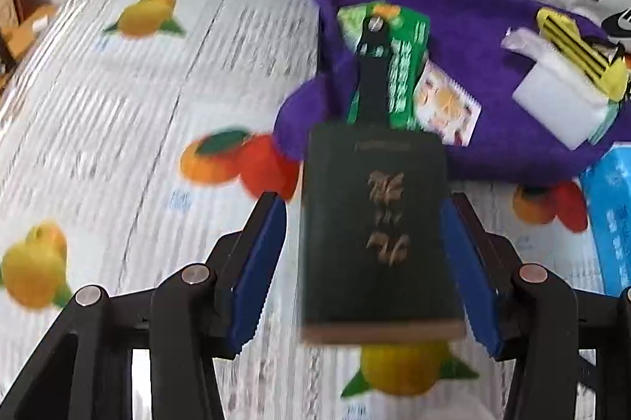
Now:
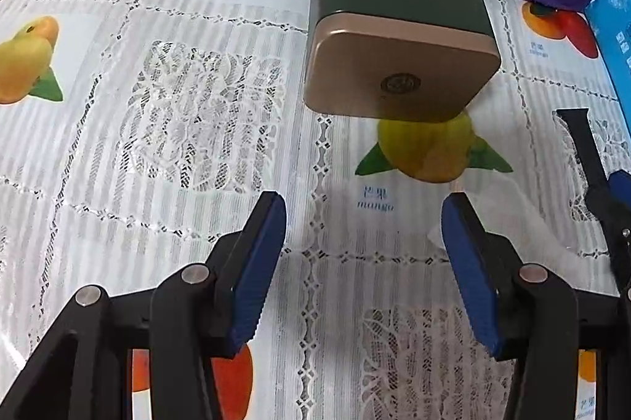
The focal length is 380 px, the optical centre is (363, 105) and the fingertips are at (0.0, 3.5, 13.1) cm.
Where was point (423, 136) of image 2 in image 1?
[399, 358]
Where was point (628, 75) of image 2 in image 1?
[612, 255]
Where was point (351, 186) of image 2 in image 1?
[337, 406]
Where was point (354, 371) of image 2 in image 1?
out of view
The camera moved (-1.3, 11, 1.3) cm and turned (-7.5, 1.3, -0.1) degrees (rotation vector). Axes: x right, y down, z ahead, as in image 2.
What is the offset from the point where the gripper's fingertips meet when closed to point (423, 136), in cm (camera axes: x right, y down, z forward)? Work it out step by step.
Match in image 1: (399, 358)
Lens distortion: too large to triangulate
Estimated depth: about 19.6 cm
Right of the camera = (x - centre x) * depth / focal length = (423 - 363) * 19.6 / 380 = 3.1 cm
Down from the camera = (y - centre y) * depth / focal length = (136 - 105) * 19.6 / 380 = 1.6 cm
Offset = (right, down, depth) - fingertips = (3.1, 1.6, 19.6) - (0.0, 3.5, 13.1) = (3.1, -1.9, 6.5) cm
Between the fingers? no
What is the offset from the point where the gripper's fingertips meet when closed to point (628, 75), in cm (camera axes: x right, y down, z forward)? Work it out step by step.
Match in image 1: (612, 255)
Lens distortion: too large to triangulate
Estimated depth: about 24.3 cm
Right of the camera: about 20.7 cm
Down from the camera: about -2.3 cm
Offset = (right, down, depth) - fingertips = (20.7, -2.3, 24.3) - (0.0, 3.5, 13.1) = (20.7, -5.8, 11.2) cm
Between the fingers? no
